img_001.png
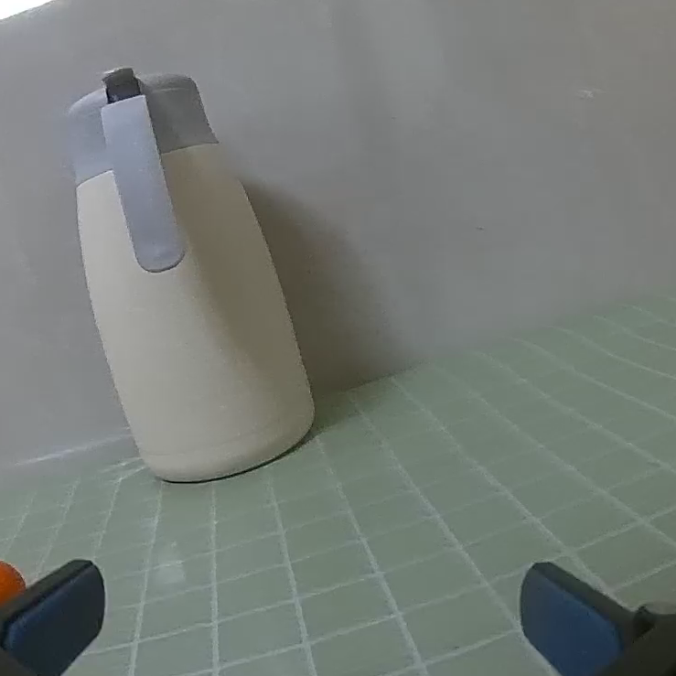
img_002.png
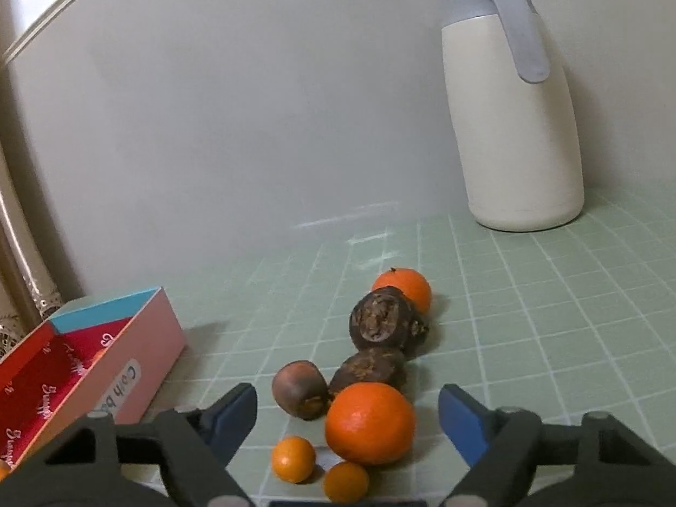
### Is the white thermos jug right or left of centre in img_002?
right

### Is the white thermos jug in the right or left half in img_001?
left

